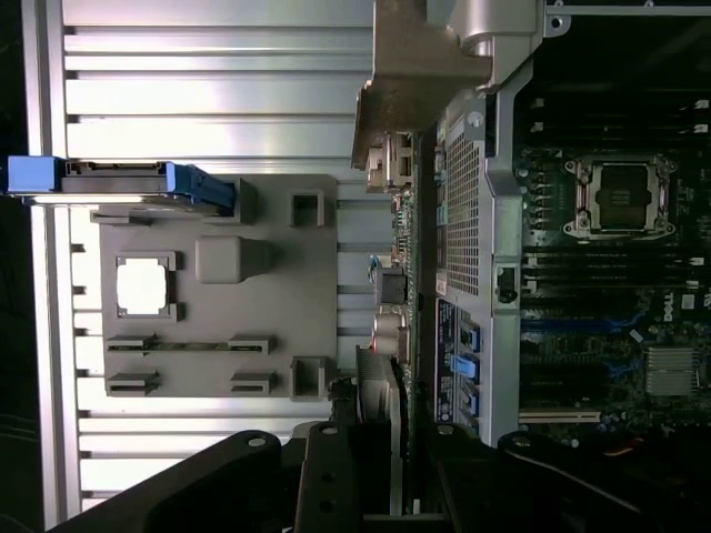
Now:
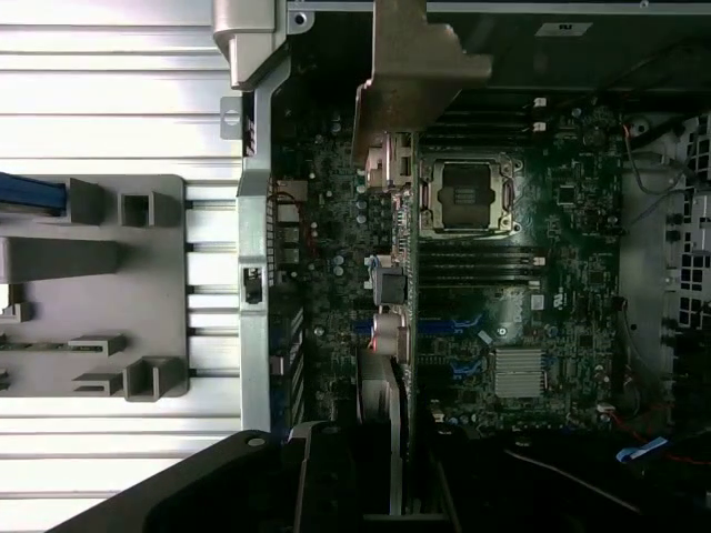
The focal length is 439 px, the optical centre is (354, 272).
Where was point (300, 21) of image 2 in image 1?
[556, 25]
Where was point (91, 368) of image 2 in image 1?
[239, 367]
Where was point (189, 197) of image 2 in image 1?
[339, 197]
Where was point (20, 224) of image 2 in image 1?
[172, 224]
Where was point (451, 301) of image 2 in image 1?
[604, 301]
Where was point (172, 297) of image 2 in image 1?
[324, 297]
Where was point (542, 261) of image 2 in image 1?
[701, 261]
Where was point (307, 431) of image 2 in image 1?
on the gripper
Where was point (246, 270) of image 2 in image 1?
[500, 271]
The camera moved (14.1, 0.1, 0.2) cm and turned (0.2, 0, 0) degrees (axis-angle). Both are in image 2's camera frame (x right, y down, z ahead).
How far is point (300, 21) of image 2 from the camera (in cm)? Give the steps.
Same point in image 1: (556, 25)
Lens distortion: small
Without the rotation = (556, 25) rotated by (-0.2, 0, 0) degrees = (556, 27)
Parallax in x = 556 - 300 = 256 px
Pixels from centre = 556 - 354 = 202 px
Depth = (focal length · move right - pixels from centre · move ahead) / parallax = (439 · 14.1 - 202 · 0.2) / 256 = (6189.9 - 40.4) / 256 = 6149.5 / 256 = 24.0 cm
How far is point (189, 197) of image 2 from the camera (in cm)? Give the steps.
Same point in image 1: (339, 197)
Lens distortion: small
Without the rotation = (339, 197) rotated by (-0.2, 0, 0) degrees = (339, 199)
Parallax in x = 339 - 189 = 150 px
Pixels from centre = 339 - 354 = -15 px
Depth = (focal length · move right - pixels from centre · move ahead) / parallax = (439 · 14.1 - (-15) · 0.2) / 150 = (6189.9 - (-3)) / 150 = 6192.9 / 150 = 41.3 cm
